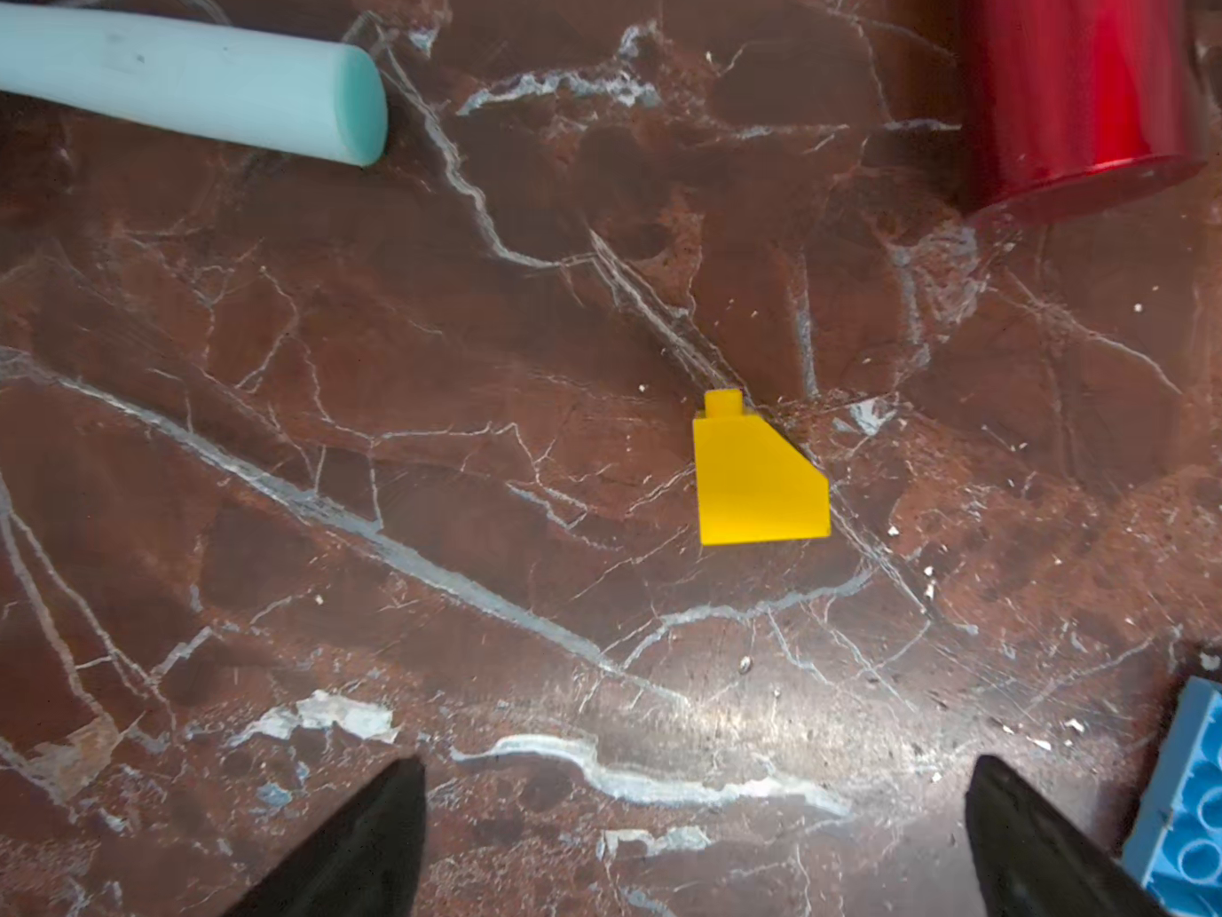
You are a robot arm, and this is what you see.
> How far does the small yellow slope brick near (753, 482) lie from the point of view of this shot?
About 14.3 centimeters.
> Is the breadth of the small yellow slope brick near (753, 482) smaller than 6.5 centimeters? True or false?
True
